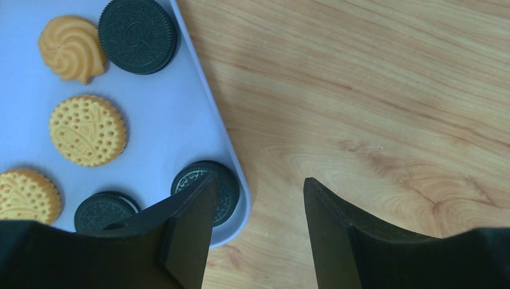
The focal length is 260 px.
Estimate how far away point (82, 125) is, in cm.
16.9
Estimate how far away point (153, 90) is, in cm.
17.4
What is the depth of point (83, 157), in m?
0.173
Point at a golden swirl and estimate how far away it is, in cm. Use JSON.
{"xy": [72, 49], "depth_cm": 15.8}
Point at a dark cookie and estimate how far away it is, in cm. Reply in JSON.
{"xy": [225, 189], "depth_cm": 17.7}
